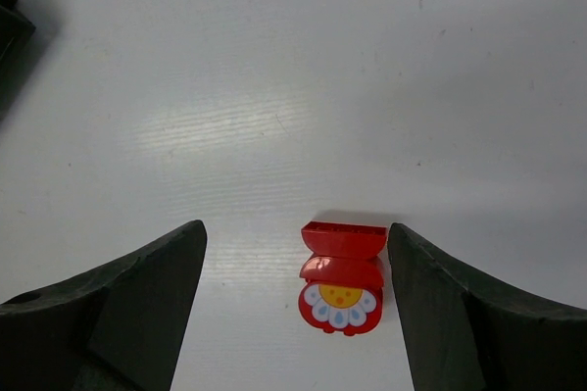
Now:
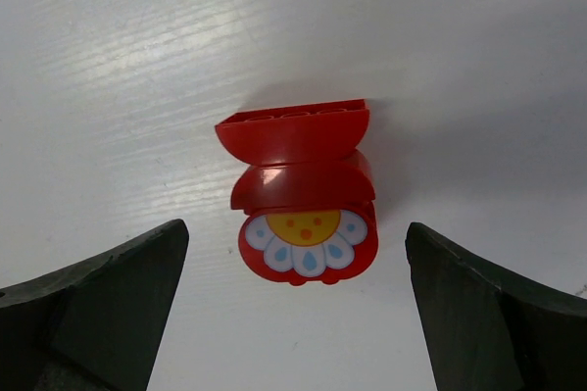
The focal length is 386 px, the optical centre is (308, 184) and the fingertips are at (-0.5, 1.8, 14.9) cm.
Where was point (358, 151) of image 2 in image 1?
[378, 257]
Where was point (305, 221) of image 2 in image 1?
[341, 292]
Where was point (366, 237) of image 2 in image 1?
[375, 309]
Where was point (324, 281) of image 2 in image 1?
[345, 333]
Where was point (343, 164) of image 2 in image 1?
[368, 263]
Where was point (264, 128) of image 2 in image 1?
[327, 235]
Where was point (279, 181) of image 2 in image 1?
[331, 266]
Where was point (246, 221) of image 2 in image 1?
[306, 286]
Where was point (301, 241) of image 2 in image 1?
[336, 304]
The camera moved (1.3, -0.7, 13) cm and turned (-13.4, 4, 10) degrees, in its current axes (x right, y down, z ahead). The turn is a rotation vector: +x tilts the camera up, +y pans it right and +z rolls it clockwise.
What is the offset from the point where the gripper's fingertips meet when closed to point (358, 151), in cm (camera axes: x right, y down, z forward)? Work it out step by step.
Same point in image 1: (378, 257)
Lens distortion: small
With the camera's turn undone = (378, 257) rotated by (13.4, -4, -10) degrees = (353, 155)
Parallax in x = 353 - 358 = -5 px, too small to triangulate
Depth ≈ 17.9 cm
Right of the camera = (x - centre x) * depth / focal length = (358 - 308) * 17.9 / 386 = 2.3 cm
Down from the camera = (y - centre y) * depth / focal length = (151 - 184) * 17.9 / 386 = -1.5 cm
From the fingertips = (right, down, depth) - fingertips = (2.3, -1.5, 17.9) - (-0.5, 1.8, 14.9) = (2.8, -3.3, 3.0) cm
Between the fingers? no
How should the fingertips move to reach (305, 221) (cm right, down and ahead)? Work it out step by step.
Same point in image 1: (341, 292)
Lens distortion: small, but the point shifts too little to triangulate reliably
Depth ≈ 16.8 cm
Right of the camera = (x - centre x) * depth / focal length = (305 - 308) * 16.8 / 386 = -0.1 cm
Down from the camera = (y - centre y) * depth / focal length = (221 - 184) * 16.8 / 386 = 1.6 cm
From the fingertips = (right, down, depth) - fingertips = (-0.1, 1.6, 16.8) - (-0.5, 1.8, 14.9) = (0.4, -0.2, 1.9) cm
Between the fingers? maybe
